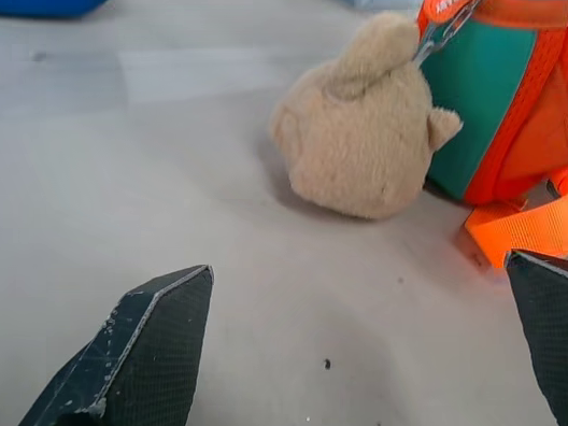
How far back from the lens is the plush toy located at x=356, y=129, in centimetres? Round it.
18
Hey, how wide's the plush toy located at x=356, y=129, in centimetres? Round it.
8
